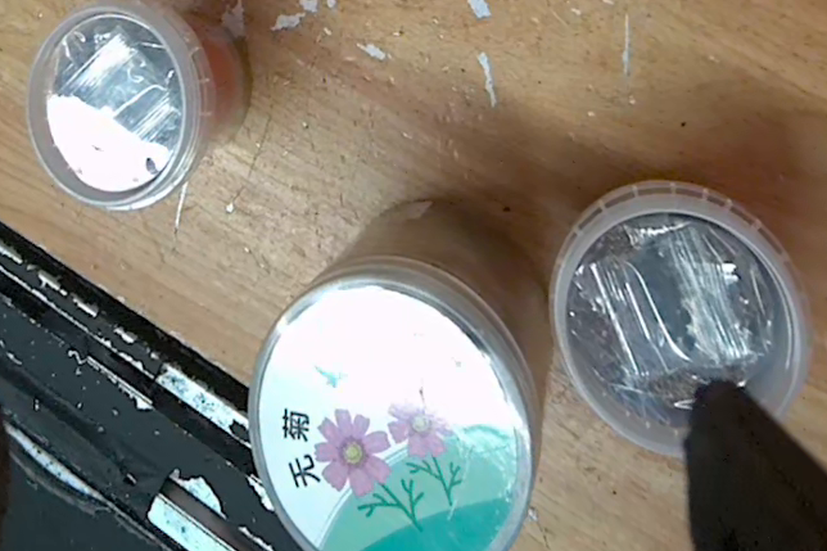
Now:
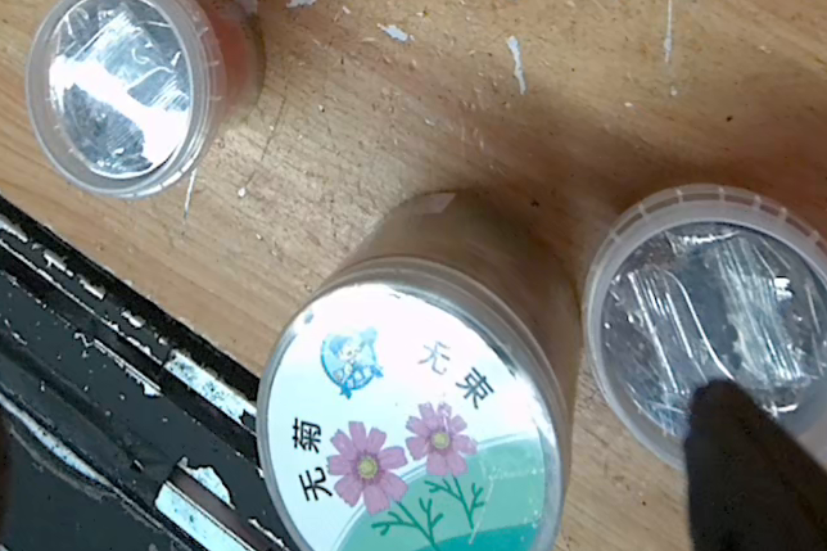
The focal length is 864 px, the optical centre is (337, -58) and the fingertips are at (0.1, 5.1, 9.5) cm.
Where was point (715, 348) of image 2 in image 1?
[671, 332]
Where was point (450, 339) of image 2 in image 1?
[428, 327]
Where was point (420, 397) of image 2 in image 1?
[401, 384]
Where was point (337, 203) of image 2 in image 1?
[321, 215]
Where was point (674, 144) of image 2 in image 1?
[634, 149]
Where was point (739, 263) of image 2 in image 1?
[690, 252]
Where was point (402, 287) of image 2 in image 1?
[383, 280]
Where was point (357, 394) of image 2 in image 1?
[342, 384]
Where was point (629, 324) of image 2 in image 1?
[593, 312]
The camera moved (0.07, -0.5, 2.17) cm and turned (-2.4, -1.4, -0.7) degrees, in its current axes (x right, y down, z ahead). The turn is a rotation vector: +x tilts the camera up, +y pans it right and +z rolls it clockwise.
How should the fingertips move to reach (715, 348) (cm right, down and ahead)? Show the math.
Same point in image 1: (671, 332)
Lens distortion: small
Without the rotation = (671, 332) rotated by (2.4, 1.4, 0.7) degrees = (685, 297)
Shift in y = 297 - 348 = -51 px
Pixels from centre = 297 - (-58) = 355 px
Depth = (focal length * move down - pixels from centre * move ahead) / shift = (864 * (-0.5) - 355 * 2.17) / (-51) = (-432 - 770.35) / (-51) = -1202.35 / (-51) = 23.6 cm
Right of the camera: about 10.3 cm
Down from the camera: about 10.3 cm
Offset = (right, down, depth) - fingertips = (10.3, 10.3, 23.6) - (0.1, 5.1, 9.5) = (10.2, 5.2, 14.1) cm
Would the fingertips close on that exact spot? no
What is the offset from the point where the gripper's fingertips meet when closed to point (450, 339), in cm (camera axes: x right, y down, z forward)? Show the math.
Same point in image 1: (428, 327)
Lens distortion: small
Without the rotation = (428, 327) rotated by (2.4, 1.4, 0.7) degrees = (443, 287)
Shift in y = 287 - 339 = -52 px
Pixels from centre = 287 - (-58) = 345 px
Depth = (focal length * move down - pixels from centre * move ahead) / shift = (864 * (-0.5) - 345 * 2.17) / (-52) = (-432 - 748.65) / (-52) = -1180.65 / (-52) = 22.7 cm
Right of the camera: about 3.0 cm
Down from the camera: about 9.7 cm
Offset = (right, down, depth) - fingertips = (3.0, 9.7, 22.7) - (0.1, 5.1, 9.5) = (2.9, 4.6, 13.2) cm
Would the fingertips close on that exact spot? no
